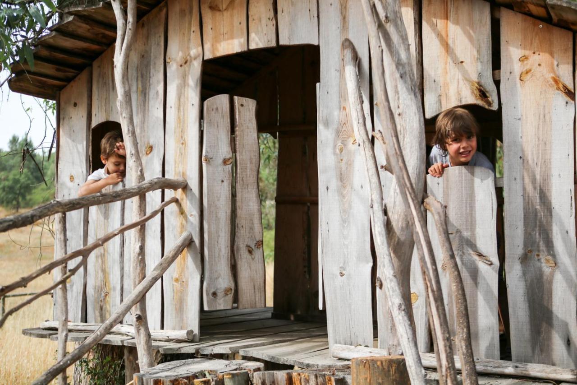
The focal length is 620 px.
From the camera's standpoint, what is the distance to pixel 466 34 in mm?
4410

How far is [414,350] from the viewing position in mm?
3377

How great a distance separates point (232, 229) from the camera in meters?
7.92

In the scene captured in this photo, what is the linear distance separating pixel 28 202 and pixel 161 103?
2367 centimetres

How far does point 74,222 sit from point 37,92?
1538mm

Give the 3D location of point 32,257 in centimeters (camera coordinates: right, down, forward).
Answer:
(-859, 219, 2072)

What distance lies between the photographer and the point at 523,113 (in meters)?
4.21

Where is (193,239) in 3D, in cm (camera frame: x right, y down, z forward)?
(-83, 41, 540)

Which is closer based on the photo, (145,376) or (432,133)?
(145,376)

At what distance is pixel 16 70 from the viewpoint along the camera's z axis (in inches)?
245

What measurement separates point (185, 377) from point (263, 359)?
3.35ft

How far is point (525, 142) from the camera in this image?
420cm

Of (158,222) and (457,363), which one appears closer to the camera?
(457,363)

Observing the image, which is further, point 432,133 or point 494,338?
point 432,133

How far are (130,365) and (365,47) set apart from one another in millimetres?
3504

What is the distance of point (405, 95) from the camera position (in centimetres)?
407

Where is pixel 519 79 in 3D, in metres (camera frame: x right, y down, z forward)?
(1.59, -0.78, 4.25)

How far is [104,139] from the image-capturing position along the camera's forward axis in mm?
6074

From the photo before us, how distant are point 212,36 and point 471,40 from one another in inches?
91.0

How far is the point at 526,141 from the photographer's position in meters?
4.20

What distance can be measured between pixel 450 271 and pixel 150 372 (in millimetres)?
2007

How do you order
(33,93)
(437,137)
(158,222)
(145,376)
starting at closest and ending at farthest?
1. (145,376)
2. (437,137)
3. (158,222)
4. (33,93)

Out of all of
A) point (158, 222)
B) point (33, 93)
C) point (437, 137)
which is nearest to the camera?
point (437, 137)
